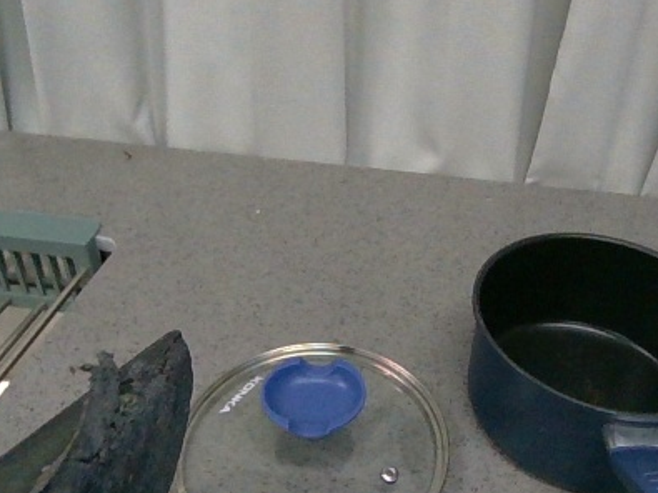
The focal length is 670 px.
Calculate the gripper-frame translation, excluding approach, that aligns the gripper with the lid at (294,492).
left: 2.9 inches and down: 10.3 inches
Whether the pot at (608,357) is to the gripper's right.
yes
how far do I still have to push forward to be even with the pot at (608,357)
12.0 inches
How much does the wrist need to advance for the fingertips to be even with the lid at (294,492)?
7.3 inches
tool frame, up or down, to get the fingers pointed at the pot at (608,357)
down
